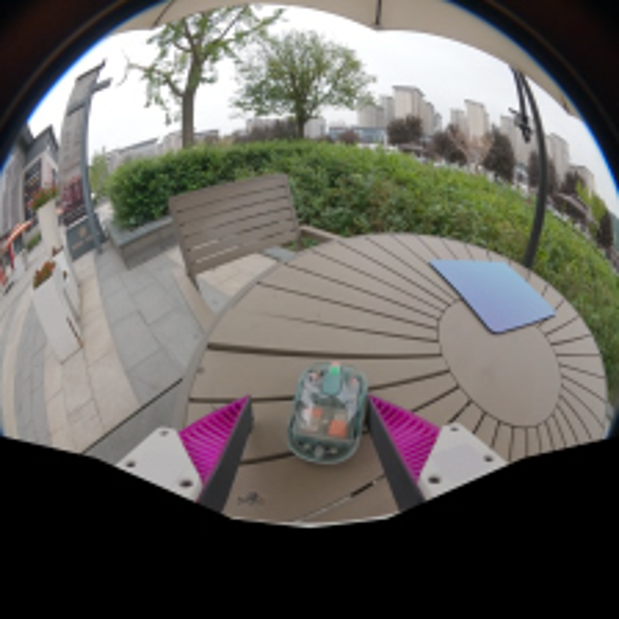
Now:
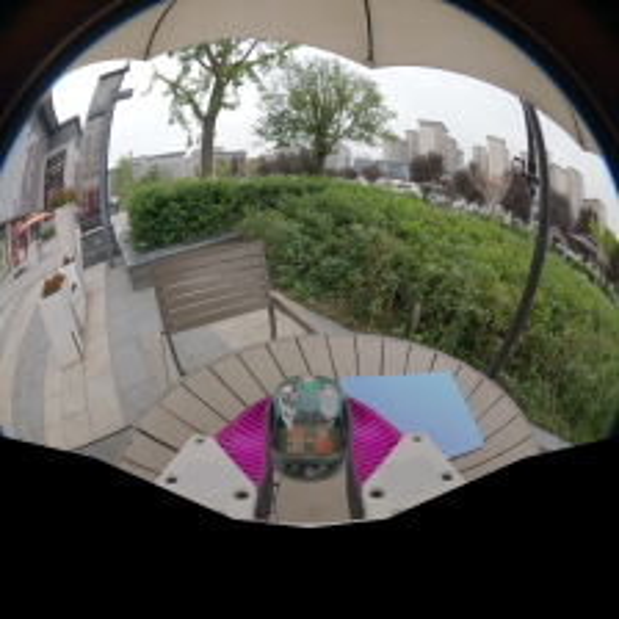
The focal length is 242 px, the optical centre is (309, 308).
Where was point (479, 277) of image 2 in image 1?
[482, 216]
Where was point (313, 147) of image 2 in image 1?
[293, 114]
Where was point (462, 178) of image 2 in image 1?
[443, 139]
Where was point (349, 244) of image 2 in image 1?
[349, 193]
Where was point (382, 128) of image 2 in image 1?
[363, 92]
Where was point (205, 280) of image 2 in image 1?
[231, 213]
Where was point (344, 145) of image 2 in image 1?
[321, 111]
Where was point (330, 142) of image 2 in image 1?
[309, 108]
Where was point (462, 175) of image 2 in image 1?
[442, 136]
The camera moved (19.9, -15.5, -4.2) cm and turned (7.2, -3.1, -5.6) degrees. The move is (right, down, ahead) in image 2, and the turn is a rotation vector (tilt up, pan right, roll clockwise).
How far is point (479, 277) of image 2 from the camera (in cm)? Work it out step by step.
Match in image 1: (482, 216)
Lens distortion: too large to triangulate
Estimated depth ~ 128.5 cm
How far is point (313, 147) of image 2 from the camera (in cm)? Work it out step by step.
Match in image 1: (293, 114)
Lens distortion: too large to triangulate
Estimated depth ~ 510.7 cm
